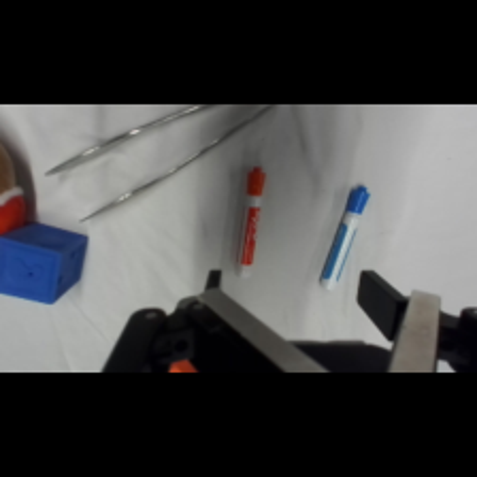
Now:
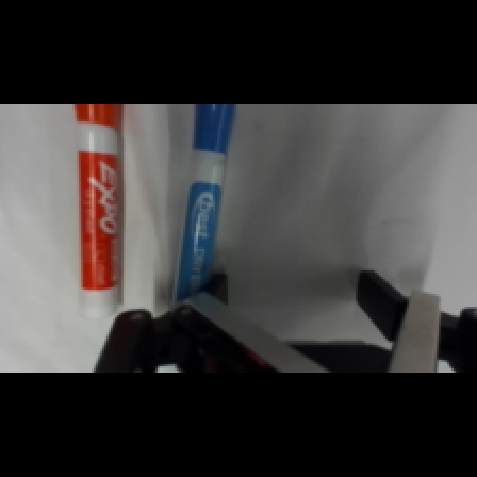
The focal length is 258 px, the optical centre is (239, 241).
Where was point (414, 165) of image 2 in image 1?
[385, 208]
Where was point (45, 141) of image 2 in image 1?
[226, 201]
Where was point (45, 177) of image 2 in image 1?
[224, 216]
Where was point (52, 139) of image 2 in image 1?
[229, 200]
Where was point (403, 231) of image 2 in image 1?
[380, 237]
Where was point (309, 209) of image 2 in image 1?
[336, 228]
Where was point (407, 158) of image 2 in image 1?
[382, 205]
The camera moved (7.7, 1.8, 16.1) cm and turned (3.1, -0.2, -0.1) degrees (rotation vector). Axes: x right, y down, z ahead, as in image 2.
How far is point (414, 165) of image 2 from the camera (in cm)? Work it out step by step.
Match in image 1: (385, 208)
Lens distortion: small
With the camera's turn undone = (385, 208) rotated by (-3.1, 0.2, 0.1) degrees = (385, 222)
Shift in y = 222 - 165 = 57 px
Pixels from centre = 222 - 241 = -19 px
Depth = (focal length × move down - pixels from centre × move ahead) / shift = (258 × 1.8 - (-19) × 16.1) / 57 = (464.4 - (-305.9)) / 57 = 770.3 / 57 = 13.5 cm
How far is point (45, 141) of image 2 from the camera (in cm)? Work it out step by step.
Match in image 1: (226, 201)
Lens distortion: small
With the camera's turn undone = (226, 201) rotated by (-3.1, 0.2, 0.1) degrees = (227, 215)
Shift in x = 227 - 45 = 182 px
Pixels from centre = 227 - 239 = -12 px
Depth = (focal length × move right - pixels from centre × move ahead) / shift = (258 × 7.7 - (-12) × 16.1) / 182 = (1986.6 - (-193.2)) / 182 = 2179.8 / 182 = 12.0 cm
